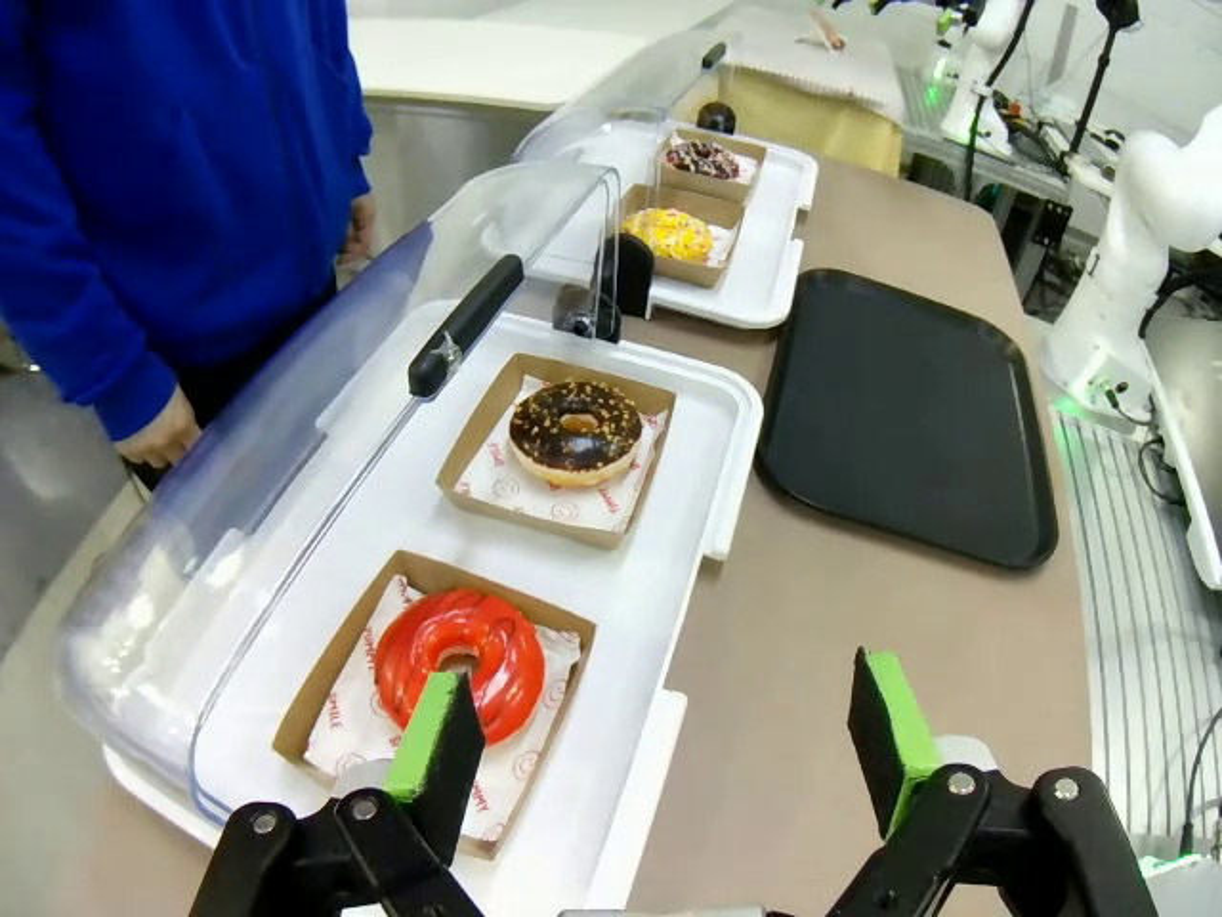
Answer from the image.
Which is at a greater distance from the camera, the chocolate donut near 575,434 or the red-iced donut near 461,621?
the chocolate donut
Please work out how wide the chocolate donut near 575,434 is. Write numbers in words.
four inches
